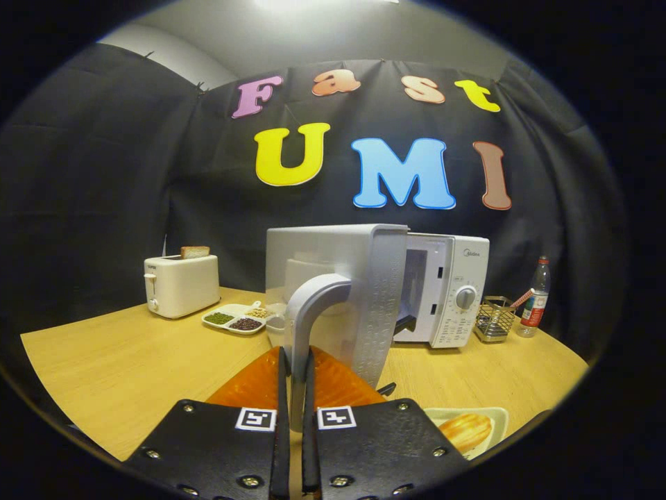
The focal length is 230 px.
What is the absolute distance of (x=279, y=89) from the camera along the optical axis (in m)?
0.815

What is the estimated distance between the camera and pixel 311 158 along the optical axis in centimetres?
76.9

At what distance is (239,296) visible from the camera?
72.1 centimetres

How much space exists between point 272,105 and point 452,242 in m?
0.989

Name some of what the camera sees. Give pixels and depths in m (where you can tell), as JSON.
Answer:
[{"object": "white microwave", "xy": [449, 292], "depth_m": 0.351}, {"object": "curved grey plastic door handle", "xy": [309, 313]}, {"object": "pale rectangular tray", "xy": [499, 422]}, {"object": "wooden table", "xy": [123, 361], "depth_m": 0.209}]

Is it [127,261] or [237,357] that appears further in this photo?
[127,261]

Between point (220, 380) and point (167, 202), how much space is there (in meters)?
0.933

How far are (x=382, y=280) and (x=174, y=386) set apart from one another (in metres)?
0.325

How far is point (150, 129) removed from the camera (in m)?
0.603

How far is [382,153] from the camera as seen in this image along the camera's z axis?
0.723 meters

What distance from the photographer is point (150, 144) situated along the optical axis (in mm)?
634

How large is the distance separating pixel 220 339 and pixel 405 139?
2.918 ft

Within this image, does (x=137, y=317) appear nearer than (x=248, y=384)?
No

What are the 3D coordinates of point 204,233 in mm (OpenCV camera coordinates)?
(-531, -84, 837)

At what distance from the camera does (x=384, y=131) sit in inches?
28.46

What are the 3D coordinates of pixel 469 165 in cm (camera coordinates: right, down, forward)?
(51.0, -34.8, 66.4)

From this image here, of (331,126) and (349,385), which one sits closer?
(349,385)

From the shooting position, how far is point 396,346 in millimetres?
403
